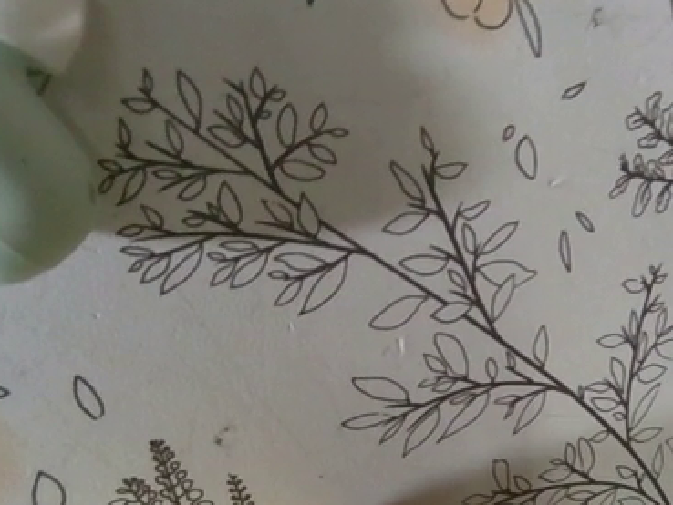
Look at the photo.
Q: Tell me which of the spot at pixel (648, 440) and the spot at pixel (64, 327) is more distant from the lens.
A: spot at pixel (648, 440)
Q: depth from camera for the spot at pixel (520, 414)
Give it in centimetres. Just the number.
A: 9.5
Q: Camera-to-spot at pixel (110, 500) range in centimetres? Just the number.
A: 7.9
